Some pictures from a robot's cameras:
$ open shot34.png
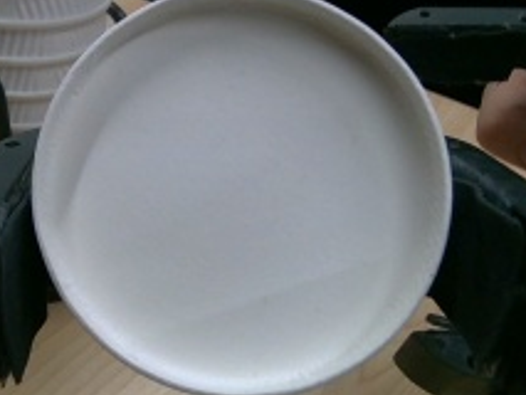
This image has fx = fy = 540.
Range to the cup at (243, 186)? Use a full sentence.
Measured from the camera, the cup at (243, 186) is 80 millimetres away.
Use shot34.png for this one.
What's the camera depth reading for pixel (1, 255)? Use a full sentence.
The distance between the lens and pixel (1, 255) is 68 millimetres.
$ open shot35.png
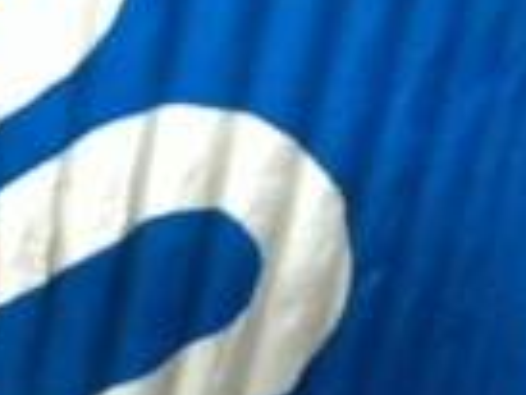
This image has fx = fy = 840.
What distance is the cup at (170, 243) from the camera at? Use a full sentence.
The cup at (170, 243) appears at a camera distance of 52 millimetres.
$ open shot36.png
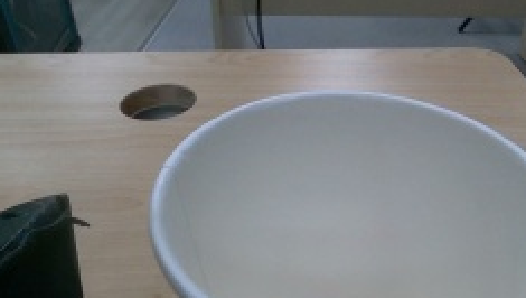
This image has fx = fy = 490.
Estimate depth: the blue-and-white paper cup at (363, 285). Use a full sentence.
The estimated depth of the blue-and-white paper cup at (363, 285) from the camera is 151 millimetres.
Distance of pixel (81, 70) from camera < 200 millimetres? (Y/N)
N.
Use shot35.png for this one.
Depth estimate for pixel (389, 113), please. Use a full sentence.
The range from the camera to pixel (389, 113) is 54 millimetres.
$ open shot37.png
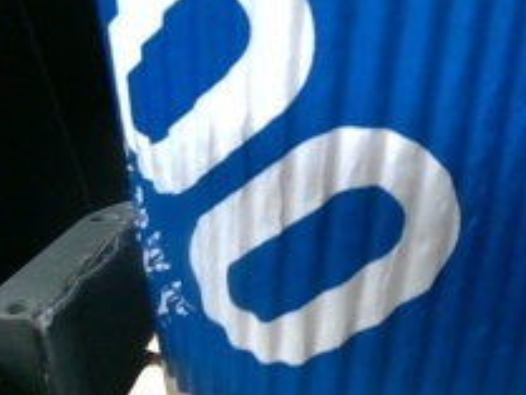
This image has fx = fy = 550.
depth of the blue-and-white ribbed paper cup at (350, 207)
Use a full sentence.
In camera coordinates, the blue-and-white ribbed paper cup at (350, 207) has a depth of 51 millimetres.
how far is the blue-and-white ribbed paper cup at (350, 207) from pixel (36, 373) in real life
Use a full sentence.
In the real scene, pixel (36, 373) and the blue-and-white ribbed paper cup at (350, 207) are separated by 46 millimetres, point to point.
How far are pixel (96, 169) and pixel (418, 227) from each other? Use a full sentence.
The straight-line distance between pixel (96, 169) and pixel (418, 227) is 1439 millimetres.
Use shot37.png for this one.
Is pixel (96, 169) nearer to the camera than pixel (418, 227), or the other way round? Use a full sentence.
Checking pixel (418, 227) against pixel (96, 169), the one with less depth is pixel (418, 227).
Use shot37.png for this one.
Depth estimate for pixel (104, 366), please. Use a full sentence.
The camera sees pixel (104, 366) at a depth of 81 millimetres.
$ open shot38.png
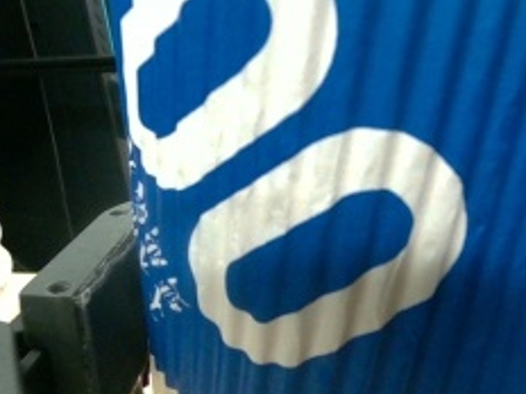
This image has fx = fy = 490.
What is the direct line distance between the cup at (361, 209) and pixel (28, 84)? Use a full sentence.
The distance of the cup at (361, 209) from pixel (28, 84) is about 1442 millimetres.
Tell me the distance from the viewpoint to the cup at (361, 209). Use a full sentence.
The camera sees the cup at (361, 209) at a depth of 51 millimetres.
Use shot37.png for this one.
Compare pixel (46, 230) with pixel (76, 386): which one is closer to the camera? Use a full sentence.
Comparing how far pixel (46, 230) and pixel (76, 386) are from the camera, the nearer is pixel (76, 386).
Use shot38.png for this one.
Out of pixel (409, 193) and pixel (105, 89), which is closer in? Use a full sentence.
Of pixel (409, 193) and pixel (105, 89), the camera is closer to pixel (409, 193).
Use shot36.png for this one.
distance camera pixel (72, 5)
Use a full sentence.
Pixel (72, 5) lies at roughly 2700 millimetres from the camera.
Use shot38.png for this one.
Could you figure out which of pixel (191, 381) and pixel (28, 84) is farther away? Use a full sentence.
Measured from the camera, the farther of pixel (191, 381) and pixel (28, 84) is pixel (28, 84).
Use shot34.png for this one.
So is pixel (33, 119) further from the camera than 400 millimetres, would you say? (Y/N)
N.
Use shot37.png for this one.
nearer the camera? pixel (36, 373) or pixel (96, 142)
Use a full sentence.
Depth-wise, of pixel (36, 373) and pixel (96, 142), the nearer is pixel (36, 373).
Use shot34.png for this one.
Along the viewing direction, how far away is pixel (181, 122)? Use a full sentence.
The z-distance from the camera to pixel (181, 122) is 79 millimetres.
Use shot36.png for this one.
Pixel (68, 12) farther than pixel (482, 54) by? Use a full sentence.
Pixel (68, 12) is farther from the camera than pixel (482, 54) by 1633 millimetres.
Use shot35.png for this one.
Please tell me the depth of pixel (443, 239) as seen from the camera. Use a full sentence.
From where the picture was taken, pixel (443, 239) is about 58 millimetres away.
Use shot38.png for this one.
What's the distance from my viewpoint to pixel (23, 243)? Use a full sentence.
Along the camera's viewing axis, pixel (23, 243) is 1566 millimetres out.
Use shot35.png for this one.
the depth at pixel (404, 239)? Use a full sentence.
The camera is separated from pixel (404, 239) by 57 millimetres.
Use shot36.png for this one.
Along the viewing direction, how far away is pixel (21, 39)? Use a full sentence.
The distance from the camera to pixel (21, 39) is 1599 millimetres.
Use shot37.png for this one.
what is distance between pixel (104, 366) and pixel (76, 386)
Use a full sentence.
The actual distance between pixel (104, 366) and pixel (76, 386) is close to 6 millimetres.
